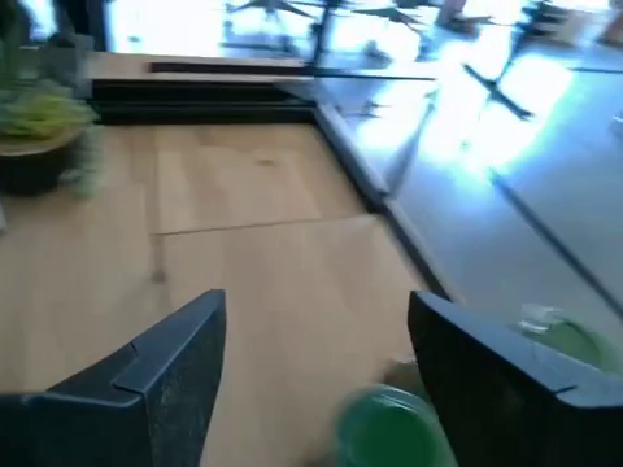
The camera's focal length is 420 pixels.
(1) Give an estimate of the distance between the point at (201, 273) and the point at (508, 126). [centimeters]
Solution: 267.7 centimetres
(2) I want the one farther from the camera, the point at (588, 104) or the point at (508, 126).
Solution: The point at (588, 104)
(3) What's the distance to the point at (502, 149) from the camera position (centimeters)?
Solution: 236.2 centimetres
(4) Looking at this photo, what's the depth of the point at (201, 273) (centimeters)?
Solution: 30.0 centimetres
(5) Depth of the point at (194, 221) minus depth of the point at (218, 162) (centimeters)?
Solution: -7.0 centimetres
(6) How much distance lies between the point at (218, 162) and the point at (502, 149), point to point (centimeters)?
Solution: 224.6 centimetres
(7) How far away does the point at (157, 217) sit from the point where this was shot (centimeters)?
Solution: 38.7 centimetres
